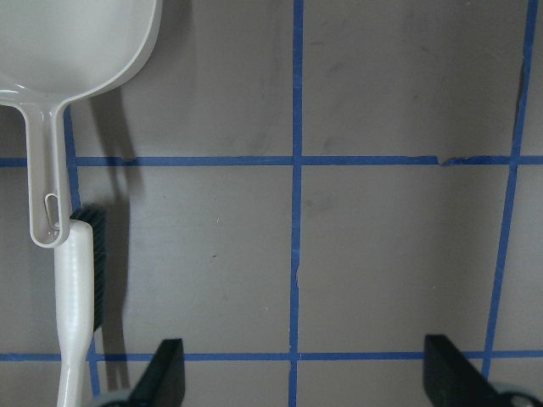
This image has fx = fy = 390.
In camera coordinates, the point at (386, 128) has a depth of 41.7 centimeters.
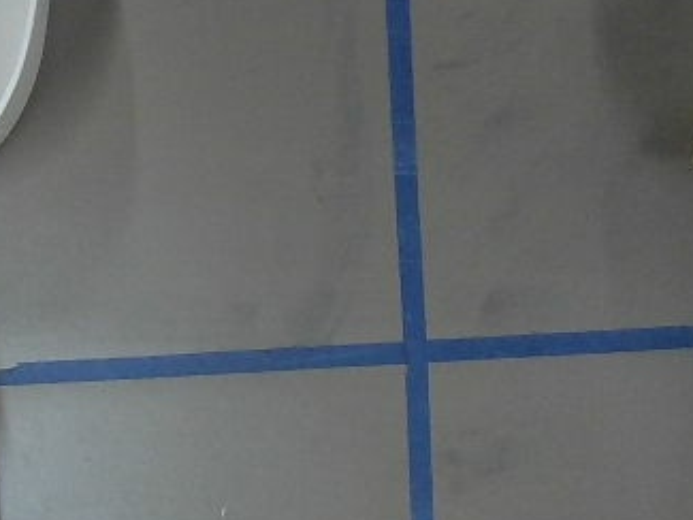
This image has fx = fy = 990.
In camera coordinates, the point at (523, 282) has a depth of 42.8 centimeters.
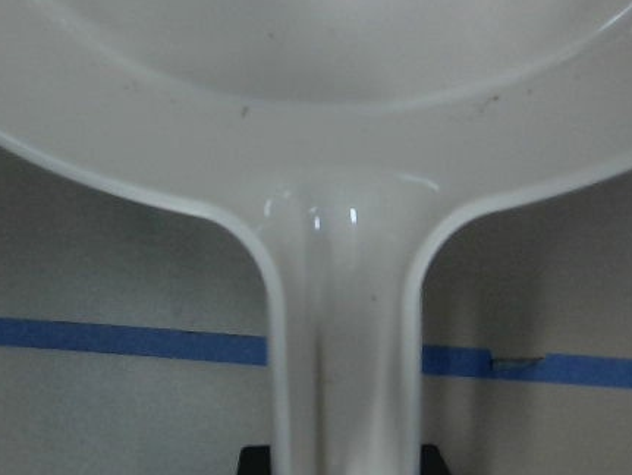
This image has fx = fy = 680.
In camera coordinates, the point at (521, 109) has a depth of 16.7 centimeters.
